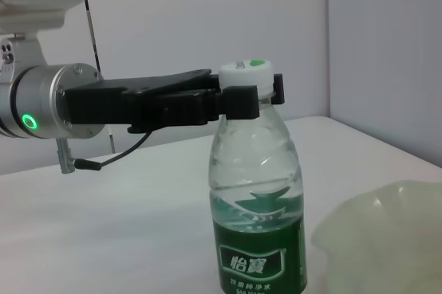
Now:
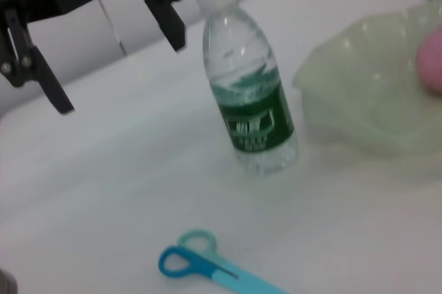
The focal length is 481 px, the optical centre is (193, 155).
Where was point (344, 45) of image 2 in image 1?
[374, 206]
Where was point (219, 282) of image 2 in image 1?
out of view
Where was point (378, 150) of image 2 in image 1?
out of view
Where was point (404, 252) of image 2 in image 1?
out of view
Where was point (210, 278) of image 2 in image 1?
out of view
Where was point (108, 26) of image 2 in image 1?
hidden
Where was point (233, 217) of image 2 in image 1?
out of view
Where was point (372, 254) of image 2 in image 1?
out of view
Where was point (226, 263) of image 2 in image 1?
out of view
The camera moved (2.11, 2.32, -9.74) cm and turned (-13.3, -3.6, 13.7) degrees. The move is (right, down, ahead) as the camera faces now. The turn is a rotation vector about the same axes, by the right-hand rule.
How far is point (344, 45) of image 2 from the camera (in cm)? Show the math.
Same point in image 1: (374, 206)
Lens distortion: small
With the camera's turn undone = (374, 206) rotated by (13.3, 3.6, -13.7) degrees = (406, 45)
Disparity in x = 406 - 344 = 62 px
Pixels from centre = 406 - 193 = 213 px
Depth = (focal length * move right - pixels from centre * move ahead) / disparity = (481 * 2.11 - 213 * (-9.74)) / 62 = (1014.91 - (-2074.62)) / 62 = 3089.53 / 62 = 49.8 cm
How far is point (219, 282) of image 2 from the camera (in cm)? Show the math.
Same point in image 1: out of view, so can't triangulate
Depth ~ 35.9 cm
